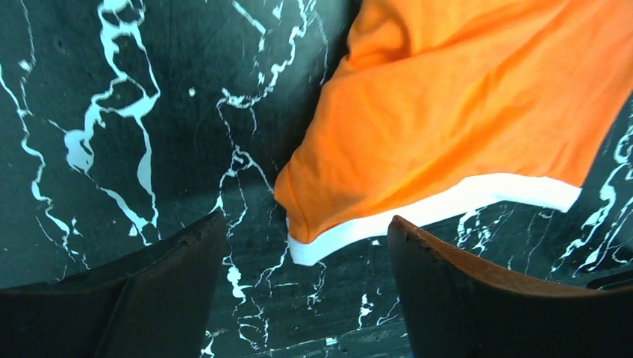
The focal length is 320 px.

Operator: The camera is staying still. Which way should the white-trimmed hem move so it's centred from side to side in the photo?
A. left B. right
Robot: A.
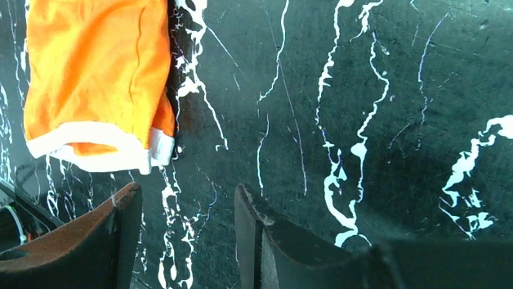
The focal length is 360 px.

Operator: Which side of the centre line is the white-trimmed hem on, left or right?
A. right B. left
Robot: B.
